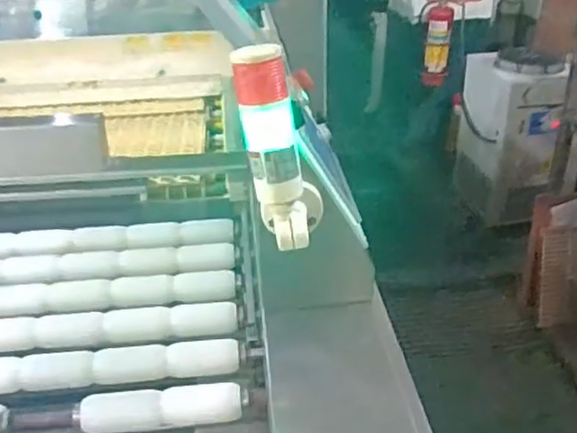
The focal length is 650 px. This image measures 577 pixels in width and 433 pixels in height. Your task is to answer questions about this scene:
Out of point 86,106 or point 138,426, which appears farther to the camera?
point 86,106

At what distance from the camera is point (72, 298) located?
0.94m

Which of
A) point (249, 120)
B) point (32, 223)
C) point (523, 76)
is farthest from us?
point (523, 76)

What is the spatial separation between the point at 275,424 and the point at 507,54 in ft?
7.23

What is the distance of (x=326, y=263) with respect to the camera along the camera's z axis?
787 mm

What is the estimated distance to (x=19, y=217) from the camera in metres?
1.11

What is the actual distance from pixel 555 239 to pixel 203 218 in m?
1.24

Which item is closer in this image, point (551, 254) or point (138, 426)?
point (138, 426)

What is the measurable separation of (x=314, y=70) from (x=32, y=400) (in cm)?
215.2

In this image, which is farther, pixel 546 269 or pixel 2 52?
pixel 546 269

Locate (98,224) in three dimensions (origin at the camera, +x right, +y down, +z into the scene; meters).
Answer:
(-0.322, 0.013, 1.107)

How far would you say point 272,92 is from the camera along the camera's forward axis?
0.61m

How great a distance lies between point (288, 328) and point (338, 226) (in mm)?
136

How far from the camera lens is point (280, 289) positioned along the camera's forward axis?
0.79m

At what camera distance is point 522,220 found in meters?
2.50

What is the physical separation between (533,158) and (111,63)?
1.58 meters

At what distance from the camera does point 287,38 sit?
8.474 ft

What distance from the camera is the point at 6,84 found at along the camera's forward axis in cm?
155.0

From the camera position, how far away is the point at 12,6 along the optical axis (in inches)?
88.84

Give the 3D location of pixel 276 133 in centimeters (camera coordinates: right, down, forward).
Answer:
(-1.2, -8.1, 63.1)

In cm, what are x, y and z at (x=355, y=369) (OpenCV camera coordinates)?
(7.3, 16.8, 71.0)

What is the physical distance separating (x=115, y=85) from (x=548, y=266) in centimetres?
135.5

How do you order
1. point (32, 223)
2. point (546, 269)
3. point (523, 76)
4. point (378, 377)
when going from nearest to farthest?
1. point (378, 377)
2. point (32, 223)
3. point (546, 269)
4. point (523, 76)
